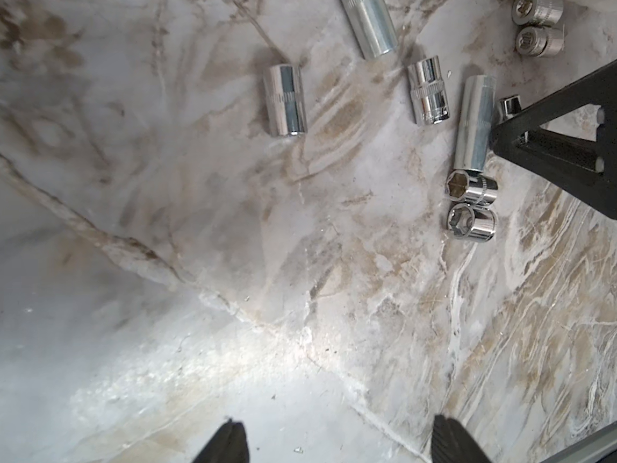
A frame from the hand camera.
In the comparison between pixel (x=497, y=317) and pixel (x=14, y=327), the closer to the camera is pixel (x=14, y=327).
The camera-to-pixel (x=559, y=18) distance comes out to 20 centimetres.
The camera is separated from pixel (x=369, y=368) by 19 centimetres.
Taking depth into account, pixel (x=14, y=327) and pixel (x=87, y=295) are 2 centimetres apart.
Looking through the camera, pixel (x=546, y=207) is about 24 centimetres away.
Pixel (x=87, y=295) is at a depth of 14 centimetres.
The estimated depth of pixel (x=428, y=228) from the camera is 20 centimetres.
